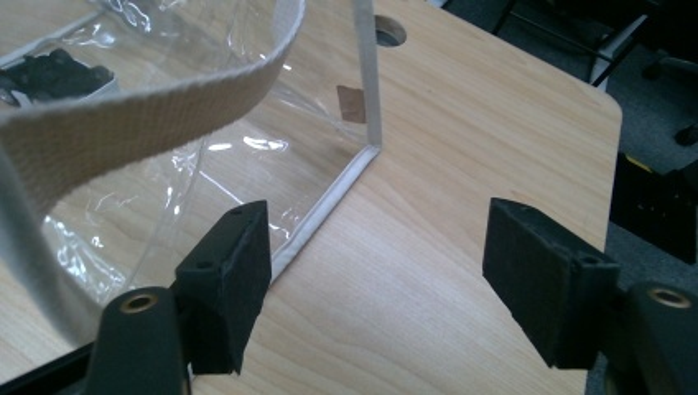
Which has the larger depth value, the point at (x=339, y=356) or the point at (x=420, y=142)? the point at (x=420, y=142)
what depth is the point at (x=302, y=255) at 8.7in
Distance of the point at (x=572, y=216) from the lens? 11.0in
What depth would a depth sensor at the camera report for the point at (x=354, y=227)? 9.4in
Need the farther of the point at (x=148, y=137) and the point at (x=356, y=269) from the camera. the point at (x=356, y=269)
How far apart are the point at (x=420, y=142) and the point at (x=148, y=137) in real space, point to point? 9.4in
